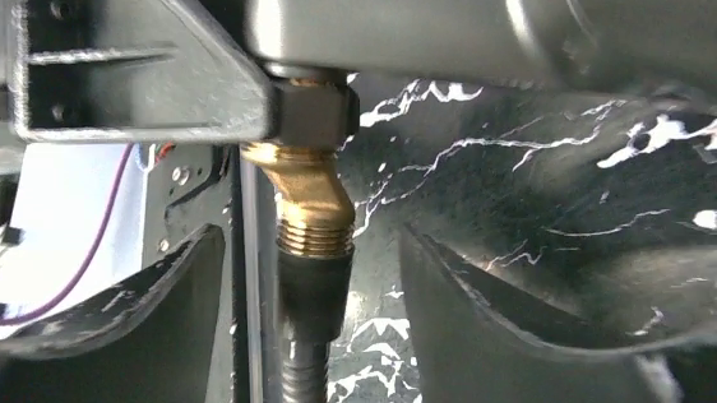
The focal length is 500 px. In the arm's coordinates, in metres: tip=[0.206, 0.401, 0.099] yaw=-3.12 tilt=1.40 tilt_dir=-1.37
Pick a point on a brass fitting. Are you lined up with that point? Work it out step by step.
Brass fitting: pixel (315, 209)
Spot straight below the gripper: (458, 276)
Error right in the picture: about 0.018 m, after correcting for the viewing angle (in raw pixels, the point is left of the landing spot)
Error up in the picture: about -0.003 m
Picture right, in the arm's axes = (cos(yaw), sin(yaw)) = (cos(-3.12), sin(-3.12)) = (-1.000, -0.022)
Picture up, in the arm's axes = (-sin(yaw), cos(yaw)) = (0.022, -1.000)
Move = error right * picture right + error up * picture up = 0.018 * (-1.000, -0.022) + (-0.003) * (0.022, -1.000) = (-0.018, 0.003) m
Target = tip + move = (0.206, 0.401) + (-0.018, 0.003) = (0.188, 0.404) m
Distance to move = sqrt((-0.018)^2 + 0.003^2) = 0.018 m
Lined up (within 0.02 m)? 0.018 < 0.02, so yes
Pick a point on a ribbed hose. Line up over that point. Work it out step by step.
Ribbed hose: pixel (304, 378)
Spot straight below the gripper: (458, 276)
Error right in the picture: about -0.006 m
Error up in the picture: about -0.042 m
Picture right, in the arm's axes = (cos(yaw), sin(yaw)) = (cos(-3.12), sin(-3.12)) = (-1.000, -0.022)
Picture up, in the arm's axes = (-sin(yaw), cos(yaw)) = (0.022, -1.000)
Move = error right * picture right + error up * picture up = -0.006 * (-1.000, -0.022) + (-0.042) * (0.022, -1.000) = (0.005, 0.042) m
Target = tip + move = (0.206, 0.401) + (0.005, 0.042) = (0.211, 0.443) m
Distance to move = sqrt(0.005^2 + 0.042^2) = 0.042 m
Lined up before moving (within 0.02 m)? 0.042 >= 0.02, so no
